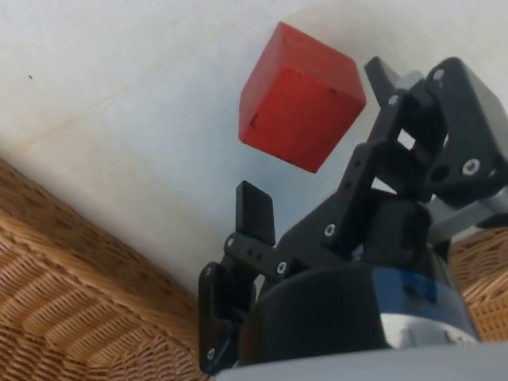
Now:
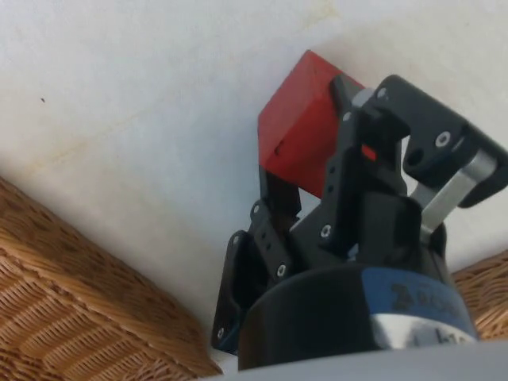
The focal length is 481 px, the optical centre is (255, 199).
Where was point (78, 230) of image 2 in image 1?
[72, 208]
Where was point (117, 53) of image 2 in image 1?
[99, 28]
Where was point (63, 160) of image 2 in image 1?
[53, 137]
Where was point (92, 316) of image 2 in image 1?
[86, 290]
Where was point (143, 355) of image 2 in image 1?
[142, 331]
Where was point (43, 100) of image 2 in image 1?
[30, 77]
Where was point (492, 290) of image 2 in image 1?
[483, 262]
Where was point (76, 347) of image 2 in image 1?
[77, 324]
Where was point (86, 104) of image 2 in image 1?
[72, 80]
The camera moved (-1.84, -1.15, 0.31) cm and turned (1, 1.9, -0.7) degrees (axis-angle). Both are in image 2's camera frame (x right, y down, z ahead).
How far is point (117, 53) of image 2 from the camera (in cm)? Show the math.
In image 1: (99, 28)
Lens distortion: small
With the camera's turn undone = (99, 28) rotated by (-1, -1.9, 0.7) degrees = (84, 34)
Parallax in x = 84 − 117 = -33 px
Pixels from centre = 84 − 255 = -171 px
Depth = (focal length × move right − pixels from centre × move ahead) / parallax = (481 × (-1.84) − (-171) × 0.31) / (-33) = (-885.04 − (-53.01)) / (-33) = -832.03 / (-33) = 25.2 cm
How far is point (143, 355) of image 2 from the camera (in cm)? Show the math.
In image 1: (142, 331)
Lens distortion: small
With the camera's turn undone = (142, 331) rotated by (-1, -1.9, 0.7) degrees = (123, 340)
Parallax in x = 123 − 143 = -20 px
Pixels from centre = 123 − 255 = -132 px
Depth = (focal length × move right − pixels from centre × move ahead) / parallax = (481 × (-1.84) − (-132) × 0.31) / (-20) = (-885.04 − (-40.92)) / (-20) = -844.12 / (-20) = 42.2 cm
